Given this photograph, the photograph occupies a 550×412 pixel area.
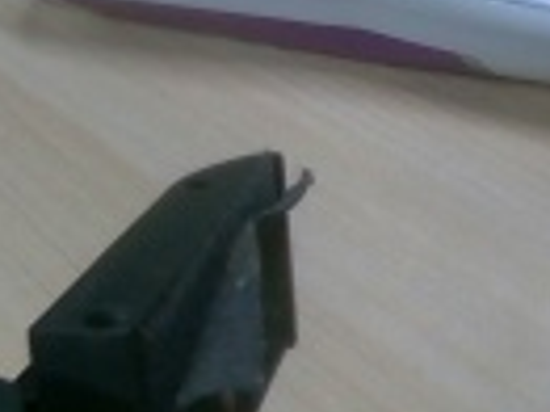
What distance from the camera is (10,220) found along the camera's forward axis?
204mm

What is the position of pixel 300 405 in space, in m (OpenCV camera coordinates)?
(0.005, 0.033, 0.157)

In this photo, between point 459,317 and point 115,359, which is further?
point 459,317

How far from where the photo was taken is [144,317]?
0.07 meters

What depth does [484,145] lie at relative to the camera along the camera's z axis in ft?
0.56

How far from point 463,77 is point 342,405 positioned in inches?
2.76

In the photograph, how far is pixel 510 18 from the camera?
158 millimetres

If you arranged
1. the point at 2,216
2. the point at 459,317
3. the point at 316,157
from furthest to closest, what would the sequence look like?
the point at 2,216, the point at 316,157, the point at 459,317

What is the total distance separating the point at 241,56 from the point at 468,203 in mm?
68

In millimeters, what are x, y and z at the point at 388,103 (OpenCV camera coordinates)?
(23, -21, 186)

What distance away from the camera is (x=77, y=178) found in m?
0.20

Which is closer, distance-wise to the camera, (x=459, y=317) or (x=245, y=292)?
(x=245, y=292)

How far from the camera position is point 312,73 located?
0.20m

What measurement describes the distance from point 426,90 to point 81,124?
0.250ft

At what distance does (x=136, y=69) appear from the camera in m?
0.22

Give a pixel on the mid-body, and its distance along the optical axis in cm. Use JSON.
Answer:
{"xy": [463, 2], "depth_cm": 16.1}

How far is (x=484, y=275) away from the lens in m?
0.16
